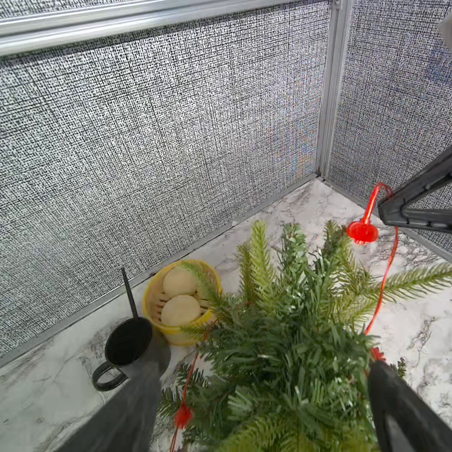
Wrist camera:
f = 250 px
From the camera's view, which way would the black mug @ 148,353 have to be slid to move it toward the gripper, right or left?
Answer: right
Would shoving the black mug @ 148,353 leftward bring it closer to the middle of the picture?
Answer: no
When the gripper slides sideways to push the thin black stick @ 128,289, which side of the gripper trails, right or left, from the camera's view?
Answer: right
